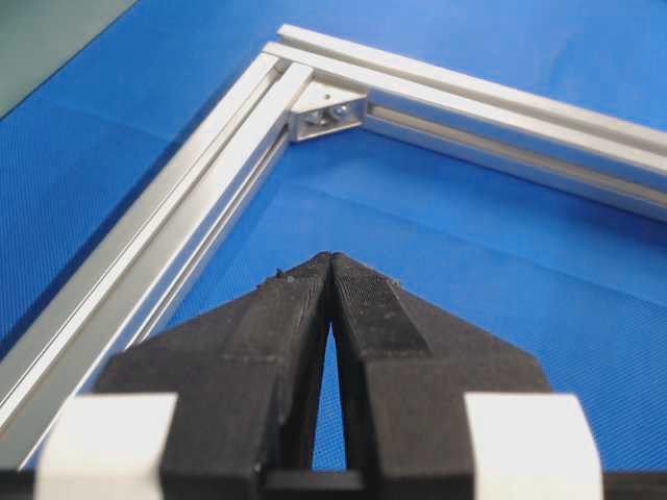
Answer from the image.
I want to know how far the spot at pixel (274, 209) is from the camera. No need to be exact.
30cm
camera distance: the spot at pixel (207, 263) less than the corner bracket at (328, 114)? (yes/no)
yes
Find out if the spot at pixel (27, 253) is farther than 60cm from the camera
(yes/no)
no
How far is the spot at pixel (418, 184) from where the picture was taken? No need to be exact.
31cm
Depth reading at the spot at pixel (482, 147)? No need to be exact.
31cm
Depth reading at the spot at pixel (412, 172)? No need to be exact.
32cm
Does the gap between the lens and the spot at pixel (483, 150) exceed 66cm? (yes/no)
no
